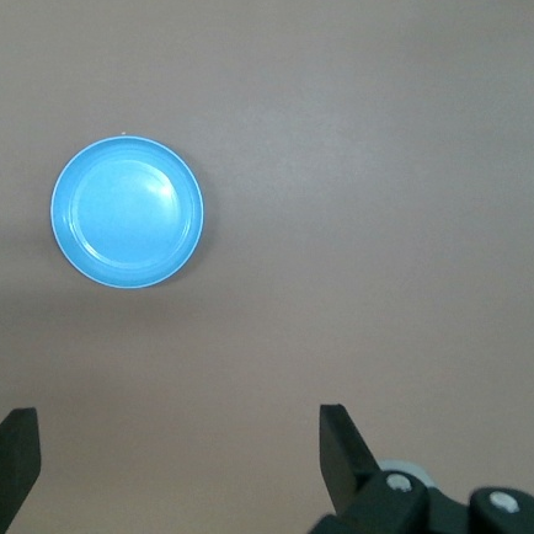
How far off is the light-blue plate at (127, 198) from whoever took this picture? The z-distance from the camera to the light-blue plate at (127, 198) is 63.1 cm.
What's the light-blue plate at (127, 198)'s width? The real-world width of the light-blue plate at (127, 198) is close to 19.6 cm.
